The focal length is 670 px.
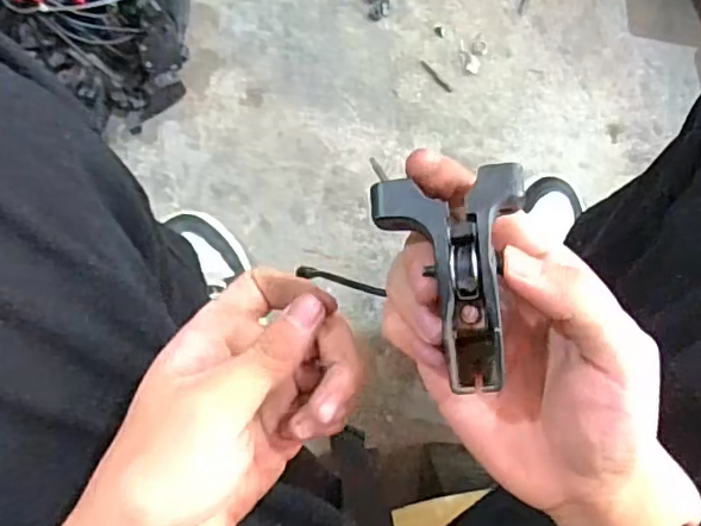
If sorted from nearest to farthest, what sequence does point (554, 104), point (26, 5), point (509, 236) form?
point (509, 236) < point (26, 5) < point (554, 104)

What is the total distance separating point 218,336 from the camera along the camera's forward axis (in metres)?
0.268

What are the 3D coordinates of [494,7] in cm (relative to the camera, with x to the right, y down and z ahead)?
(17.0, -29.9, 76.2)

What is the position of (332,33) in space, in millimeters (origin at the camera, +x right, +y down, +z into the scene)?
(-17, -263, 775)

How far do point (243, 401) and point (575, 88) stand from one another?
2.126ft

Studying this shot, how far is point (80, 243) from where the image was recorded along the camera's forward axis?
0.320 metres

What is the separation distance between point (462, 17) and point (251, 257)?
36.6cm

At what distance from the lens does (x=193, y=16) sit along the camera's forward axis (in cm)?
77.6

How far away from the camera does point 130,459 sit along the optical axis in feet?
0.816

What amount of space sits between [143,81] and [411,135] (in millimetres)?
288

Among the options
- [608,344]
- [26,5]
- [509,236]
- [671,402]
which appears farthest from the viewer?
[26,5]

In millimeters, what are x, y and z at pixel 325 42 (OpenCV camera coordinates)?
(-25, -253, 776)

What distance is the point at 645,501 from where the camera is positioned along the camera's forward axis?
0.237 metres

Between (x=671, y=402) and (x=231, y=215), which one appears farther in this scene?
(x=231, y=215)

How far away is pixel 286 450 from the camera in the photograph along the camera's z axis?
0.973 ft

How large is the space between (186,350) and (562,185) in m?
0.556

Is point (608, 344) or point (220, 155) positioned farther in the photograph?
point (220, 155)

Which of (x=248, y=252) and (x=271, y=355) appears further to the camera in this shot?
(x=248, y=252)

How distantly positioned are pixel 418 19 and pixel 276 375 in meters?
0.609

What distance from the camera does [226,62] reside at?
777mm

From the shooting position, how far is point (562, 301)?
0.203 meters

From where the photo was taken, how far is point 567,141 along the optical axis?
759mm

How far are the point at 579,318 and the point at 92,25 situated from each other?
0.659 metres
